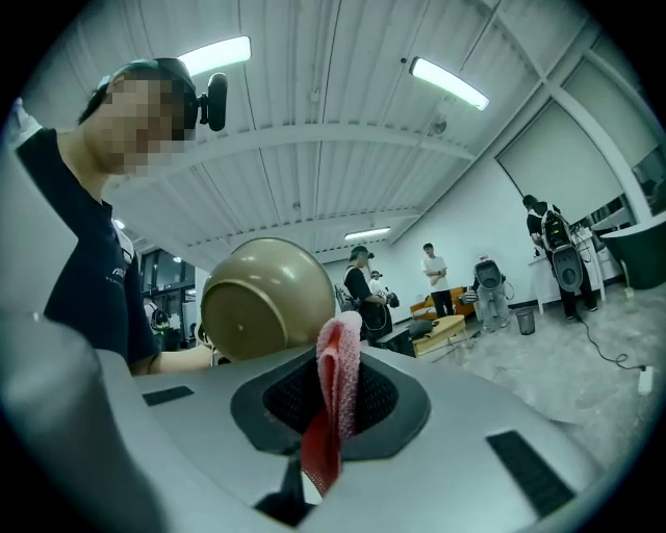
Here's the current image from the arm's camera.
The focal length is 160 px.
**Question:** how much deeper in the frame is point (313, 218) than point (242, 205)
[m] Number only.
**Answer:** 0.93

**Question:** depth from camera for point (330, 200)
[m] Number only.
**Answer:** 2.79

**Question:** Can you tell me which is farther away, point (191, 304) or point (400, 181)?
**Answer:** point (191, 304)

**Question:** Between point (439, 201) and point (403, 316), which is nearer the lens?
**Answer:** point (439, 201)

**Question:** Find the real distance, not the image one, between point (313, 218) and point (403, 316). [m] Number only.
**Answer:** 3.94

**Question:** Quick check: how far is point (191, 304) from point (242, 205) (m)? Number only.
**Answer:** 3.70

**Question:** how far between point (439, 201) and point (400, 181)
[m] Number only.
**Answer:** 1.38

